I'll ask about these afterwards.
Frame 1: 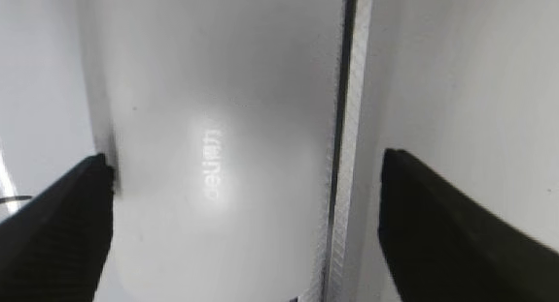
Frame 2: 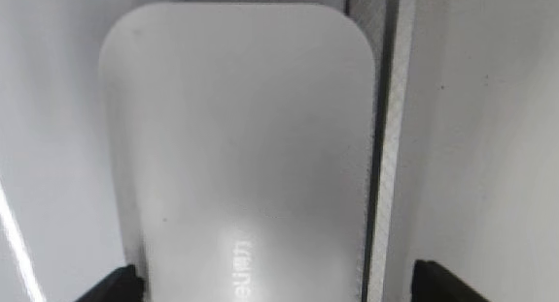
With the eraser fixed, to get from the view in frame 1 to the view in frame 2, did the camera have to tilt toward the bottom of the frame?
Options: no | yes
no
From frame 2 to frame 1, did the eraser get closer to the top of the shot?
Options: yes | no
yes
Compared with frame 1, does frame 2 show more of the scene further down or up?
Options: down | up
up
